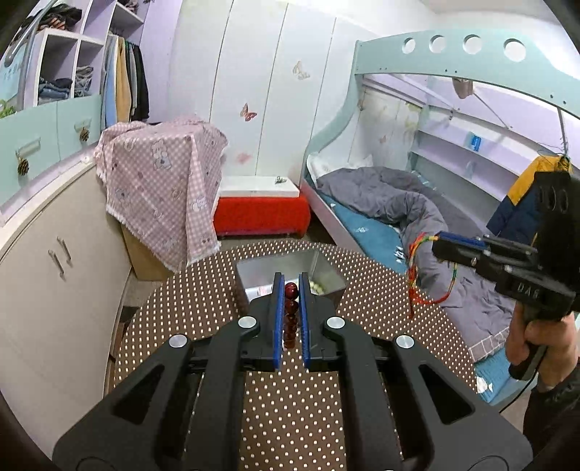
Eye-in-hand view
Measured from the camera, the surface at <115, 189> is 77.7cm away.
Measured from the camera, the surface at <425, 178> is 189.0cm away.
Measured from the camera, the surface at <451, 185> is 156.3cm away.
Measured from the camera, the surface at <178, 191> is 87.6cm away.
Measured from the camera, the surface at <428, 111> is 171.8cm away.
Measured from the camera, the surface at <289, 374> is 23.8cm away.
